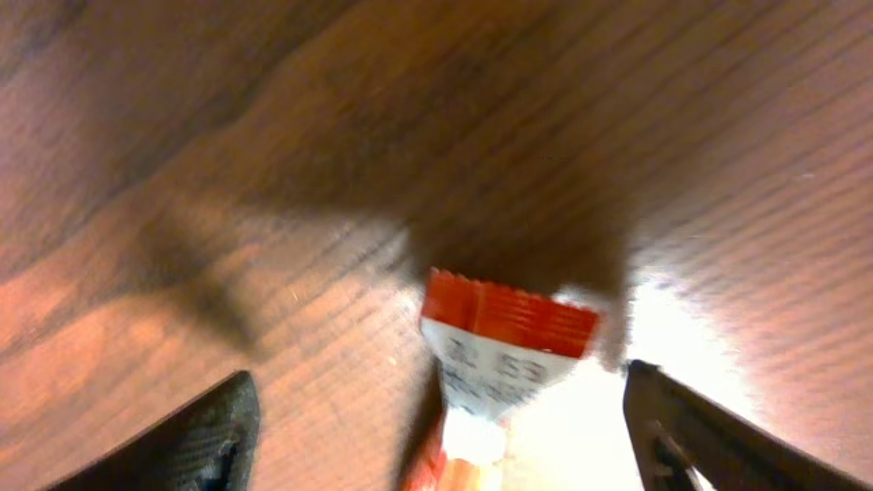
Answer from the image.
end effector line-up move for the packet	1.3 cm right, 2.5 cm up
